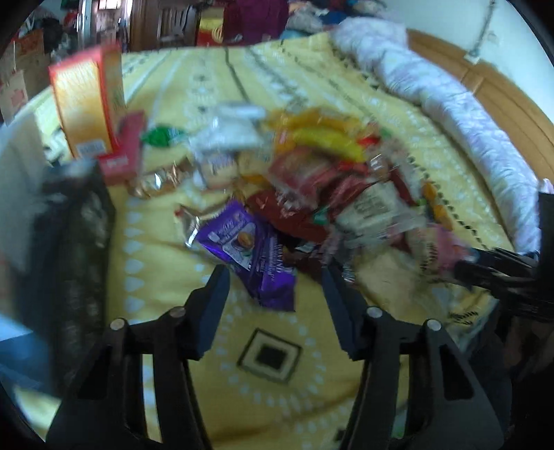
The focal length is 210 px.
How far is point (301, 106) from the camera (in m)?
0.426
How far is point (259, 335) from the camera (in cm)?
14.0
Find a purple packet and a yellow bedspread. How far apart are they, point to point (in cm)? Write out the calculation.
Purple packet: at (235, 236), depth ≈ 17.8 cm
Yellow bedspread: at (172, 81), depth ≈ 40.4 cm
Gap across the image ≈ 42.3 cm
Depth gap = 40.4 − 17.8 = 22.6 cm
Distance = √(gap across the image² + depth gap²) = √(42.3² + 22.6²) = 48.0 cm
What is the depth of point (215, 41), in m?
1.056
